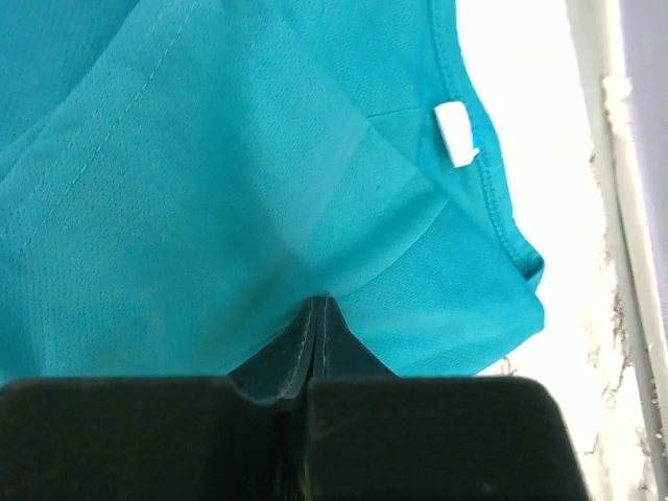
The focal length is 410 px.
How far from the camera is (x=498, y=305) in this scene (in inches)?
7.27

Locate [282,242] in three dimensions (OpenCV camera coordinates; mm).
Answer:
(-20, -4, 150)

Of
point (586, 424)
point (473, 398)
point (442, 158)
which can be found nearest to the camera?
point (473, 398)

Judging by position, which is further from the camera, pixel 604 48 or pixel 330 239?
pixel 604 48

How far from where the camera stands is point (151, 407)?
0.107ft

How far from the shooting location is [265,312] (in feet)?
0.500

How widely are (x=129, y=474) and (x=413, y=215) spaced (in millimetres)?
145

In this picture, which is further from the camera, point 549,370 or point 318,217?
point 549,370

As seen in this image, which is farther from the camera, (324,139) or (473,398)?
(324,139)

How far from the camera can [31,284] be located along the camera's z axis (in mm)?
123

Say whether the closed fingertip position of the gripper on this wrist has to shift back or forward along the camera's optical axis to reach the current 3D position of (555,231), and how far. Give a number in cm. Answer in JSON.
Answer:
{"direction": "forward", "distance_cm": 6.4}

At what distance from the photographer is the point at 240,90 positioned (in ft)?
0.438

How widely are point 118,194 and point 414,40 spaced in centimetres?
12.2

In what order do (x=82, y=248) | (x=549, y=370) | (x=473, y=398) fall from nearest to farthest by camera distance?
(x=473, y=398) → (x=82, y=248) → (x=549, y=370)

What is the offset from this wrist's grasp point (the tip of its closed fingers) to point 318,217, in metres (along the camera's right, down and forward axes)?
(-0.001, -0.033, 0.003)

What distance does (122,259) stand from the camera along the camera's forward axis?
132 mm

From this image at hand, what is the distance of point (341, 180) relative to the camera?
153 millimetres

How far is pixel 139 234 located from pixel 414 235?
0.330ft

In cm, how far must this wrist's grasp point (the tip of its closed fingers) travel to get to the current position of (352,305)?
1.6

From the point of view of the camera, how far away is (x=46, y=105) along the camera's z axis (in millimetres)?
118

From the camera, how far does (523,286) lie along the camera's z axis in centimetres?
19.0

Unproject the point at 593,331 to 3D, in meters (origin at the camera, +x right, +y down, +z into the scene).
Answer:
(0.153, 0.047, 0.242)

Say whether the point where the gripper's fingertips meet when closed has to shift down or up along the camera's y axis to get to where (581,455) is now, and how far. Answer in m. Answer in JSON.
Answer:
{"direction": "down", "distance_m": 0.114}

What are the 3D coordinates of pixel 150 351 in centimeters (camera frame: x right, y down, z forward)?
(-6.4, 3.4, 14.0)

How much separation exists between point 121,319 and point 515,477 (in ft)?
0.445

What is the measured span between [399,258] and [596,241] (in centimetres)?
13.6
